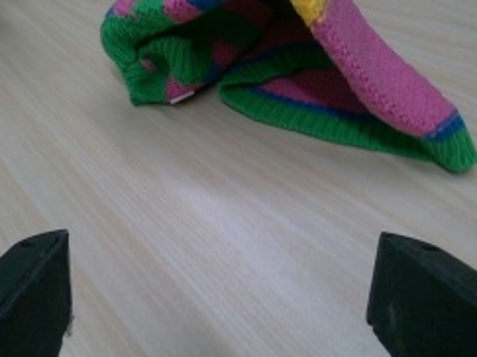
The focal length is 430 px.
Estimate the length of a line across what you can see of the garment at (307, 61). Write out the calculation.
True size ≈ 15.9 cm
Opposite edges: (104, 18), (436, 88)
Size in the image = sqrt((436 - 104)^2 + (88 - 18)^2) = 339 px
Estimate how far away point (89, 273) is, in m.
0.193
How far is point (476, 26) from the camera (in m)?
0.247
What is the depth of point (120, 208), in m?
0.211
